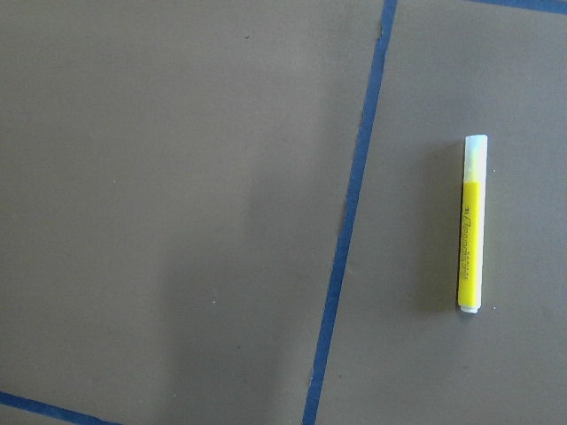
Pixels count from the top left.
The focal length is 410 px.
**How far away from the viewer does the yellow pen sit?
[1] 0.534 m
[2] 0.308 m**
2

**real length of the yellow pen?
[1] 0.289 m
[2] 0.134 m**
2

